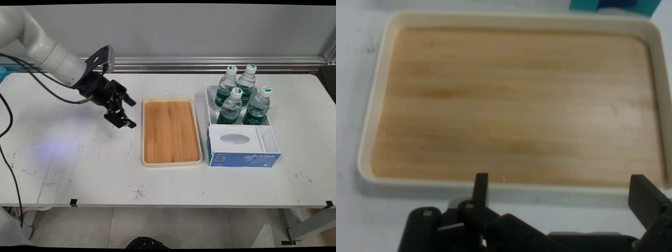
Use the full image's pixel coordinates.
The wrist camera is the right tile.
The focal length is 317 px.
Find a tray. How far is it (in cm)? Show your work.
Location: (373, 131)
Edge pixels: (514, 193), (516, 15)
Span in pixels = √((516 - 514)² + (193 - 15)²) = 178 px
Actual span ≈ 19.4 cm
Depth = focal length · actual span / span in pixels = 317 · 19.4 / 178 = 34.5 cm
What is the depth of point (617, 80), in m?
0.345
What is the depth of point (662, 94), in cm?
33.4
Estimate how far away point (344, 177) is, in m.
0.309
